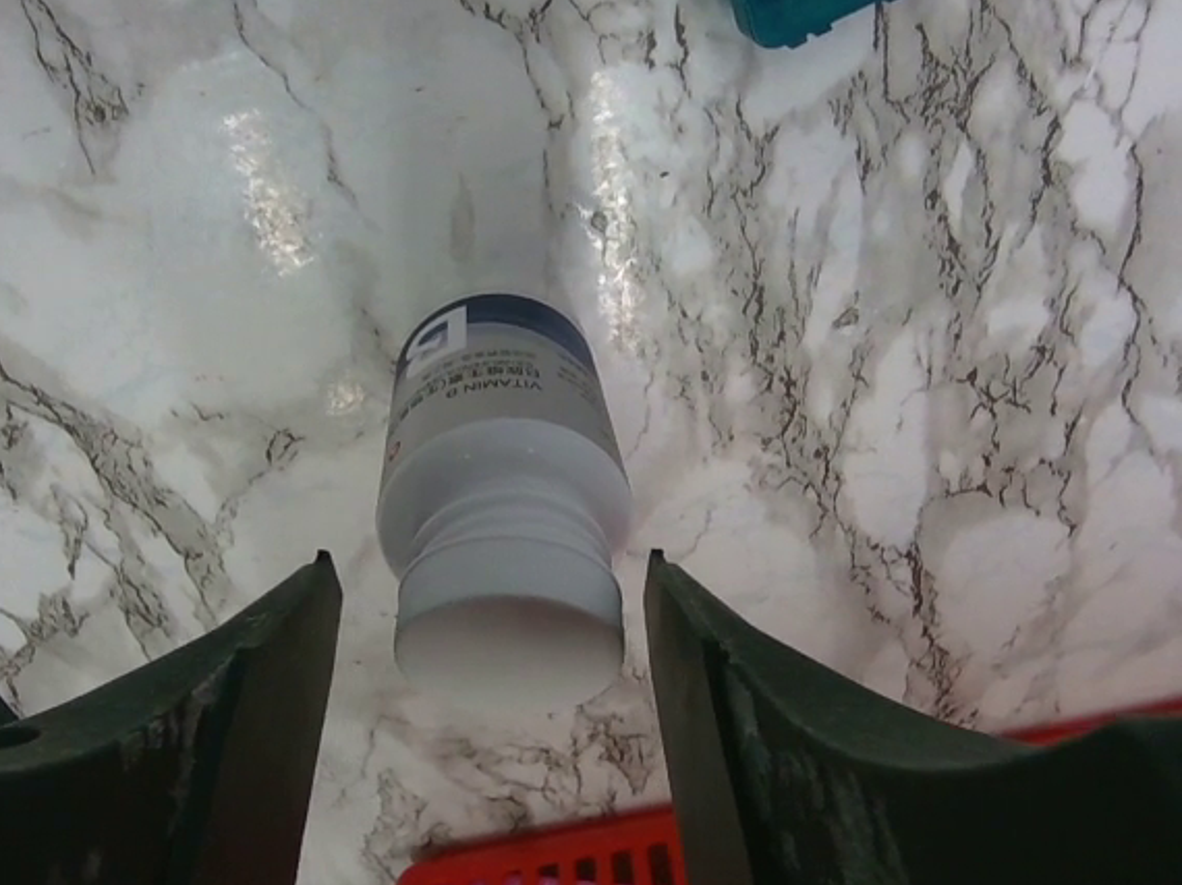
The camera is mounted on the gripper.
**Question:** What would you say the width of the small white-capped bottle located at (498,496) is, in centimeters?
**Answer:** The small white-capped bottle located at (498,496): about 4.7 centimeters.

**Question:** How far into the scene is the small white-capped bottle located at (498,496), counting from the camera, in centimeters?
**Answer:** Roughly 13.7 centimeters from the viewpoint.

